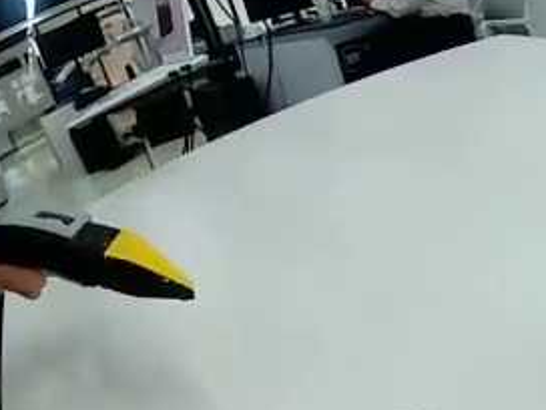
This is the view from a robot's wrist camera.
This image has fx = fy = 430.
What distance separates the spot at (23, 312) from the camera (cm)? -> The camera is 33.6 centimeters from the spot at (23, 312).
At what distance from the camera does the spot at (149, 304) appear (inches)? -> Somewhere near 11.6 inches.
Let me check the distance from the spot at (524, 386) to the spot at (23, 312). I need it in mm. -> I get 393 millimeters.
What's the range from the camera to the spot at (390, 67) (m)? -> I'd say 2.097 meters.
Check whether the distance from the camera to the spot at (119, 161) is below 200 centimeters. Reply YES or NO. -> NO.
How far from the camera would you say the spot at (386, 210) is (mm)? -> 322 millimeters.
